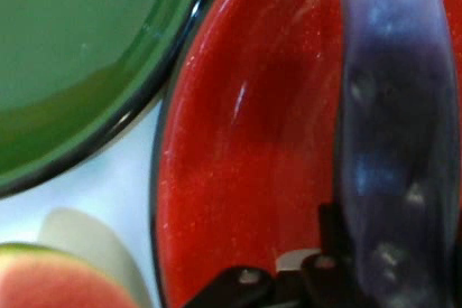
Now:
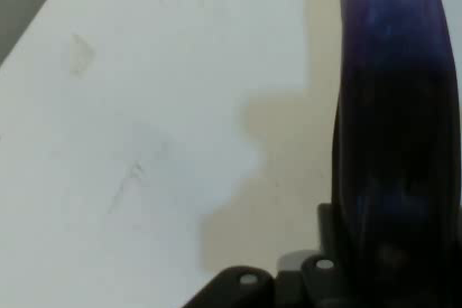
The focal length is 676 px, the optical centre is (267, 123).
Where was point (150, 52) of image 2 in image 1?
out of view
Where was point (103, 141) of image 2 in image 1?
out of view
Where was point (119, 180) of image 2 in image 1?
out of view
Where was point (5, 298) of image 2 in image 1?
out of view
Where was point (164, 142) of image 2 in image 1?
out of view
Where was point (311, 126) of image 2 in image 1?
out of view
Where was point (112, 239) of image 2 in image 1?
out of view
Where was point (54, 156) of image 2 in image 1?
out of view
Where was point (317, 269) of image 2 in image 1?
on the gripper
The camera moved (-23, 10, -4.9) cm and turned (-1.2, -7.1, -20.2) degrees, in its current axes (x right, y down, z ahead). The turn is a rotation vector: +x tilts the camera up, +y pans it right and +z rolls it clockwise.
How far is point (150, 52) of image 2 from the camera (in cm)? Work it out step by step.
Match in image 1: out of view, so can't triangulate
Depth by eye: about 38.1 cm
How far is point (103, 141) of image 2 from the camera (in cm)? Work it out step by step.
Match in image 1: out of view, so can't triangulate
Depth by eye: about 38.4 cm
